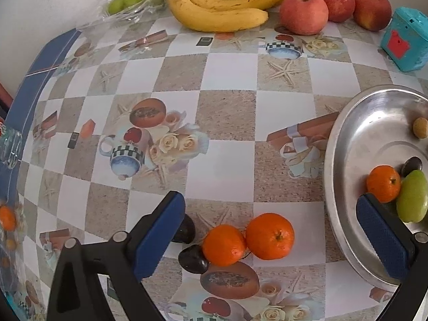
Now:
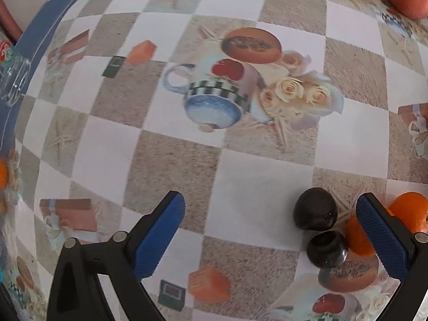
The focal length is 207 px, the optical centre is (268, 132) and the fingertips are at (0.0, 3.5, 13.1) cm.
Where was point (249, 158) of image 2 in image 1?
[144, 195]
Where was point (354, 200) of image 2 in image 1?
[219, 221]
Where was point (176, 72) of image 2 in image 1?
[105, 142]
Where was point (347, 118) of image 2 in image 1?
[211, 156]
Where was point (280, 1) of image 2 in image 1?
[170, 68]
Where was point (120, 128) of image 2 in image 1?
[80, 182]
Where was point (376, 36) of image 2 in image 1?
[253, 71]
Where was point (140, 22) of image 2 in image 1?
[85, 105]
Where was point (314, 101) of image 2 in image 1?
[184, 148]
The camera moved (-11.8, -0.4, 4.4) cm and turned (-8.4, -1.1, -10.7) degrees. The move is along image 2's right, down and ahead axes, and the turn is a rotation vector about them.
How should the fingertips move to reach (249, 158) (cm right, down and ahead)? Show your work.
Match in image 1: (144, 195)
Lens distortion: too large to triangulate
Depth by eye ≈ 14.2 cm
Right of the camera = (x - centre x) × depth / focal length = (249 - 268) × 14.2 / 207 = -1.3 cm
Down from the camera = (y - centre y) × depth / focal length = (158 - 132) × 14.2 / 207 = 1.8 cm
Offset = (right, down, depth) - fingertips = (-1.3, 1.8, 14.2) - (0.0, 3.5, 13.1) = (-1.3, -1.7, 1.1) cm
Would closing now pinch that exact spot? no
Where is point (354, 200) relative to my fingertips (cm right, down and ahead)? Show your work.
Match in image 1: (219, 221)
Lens distortion: too large to triangulate
Depth by eye ≈ 14.1 cm
Right of the camera ≈ 6.4 cm
Down from the camera ≈ 5.1 cm
Offset = (right, down, depth) - fingertips = (6.4, 5.1, 14.1) - (0.0, 3.5, 13.1) = (6.4, 1.6, 1.0) cm
Would closing now pinch that exact spot? no
